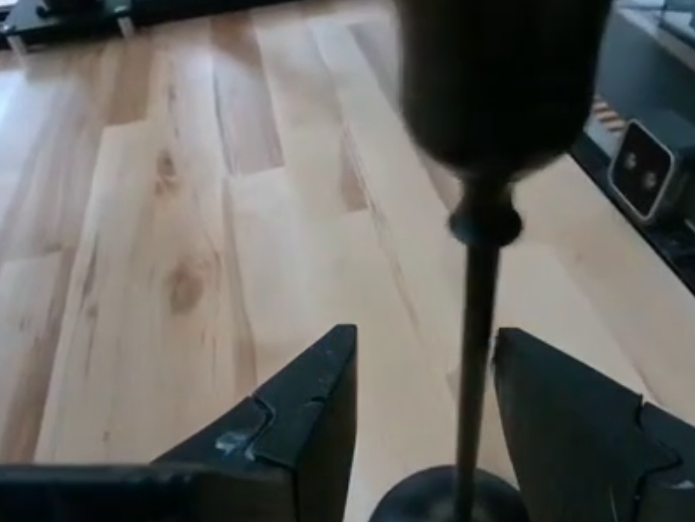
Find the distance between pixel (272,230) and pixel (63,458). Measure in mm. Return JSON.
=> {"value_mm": 176}
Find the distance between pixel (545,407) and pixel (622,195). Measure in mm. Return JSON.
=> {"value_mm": 298}
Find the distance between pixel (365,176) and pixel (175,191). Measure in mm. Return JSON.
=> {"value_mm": 138}
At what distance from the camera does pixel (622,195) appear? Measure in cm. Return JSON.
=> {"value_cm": 33.5}
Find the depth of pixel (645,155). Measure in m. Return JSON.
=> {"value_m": 0.309}
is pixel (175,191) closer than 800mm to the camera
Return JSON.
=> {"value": true}
